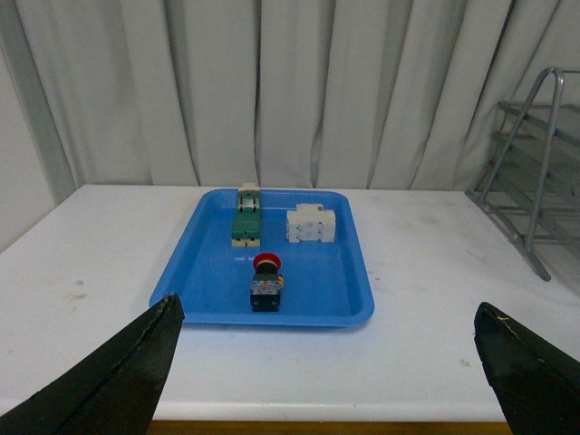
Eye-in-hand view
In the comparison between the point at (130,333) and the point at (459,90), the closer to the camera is the point at (130,333).
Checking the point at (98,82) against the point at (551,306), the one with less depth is the point at (551,306).
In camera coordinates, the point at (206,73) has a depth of 62.5 cm.
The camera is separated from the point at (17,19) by 58.6 cm.
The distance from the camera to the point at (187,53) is 61.1 cm.
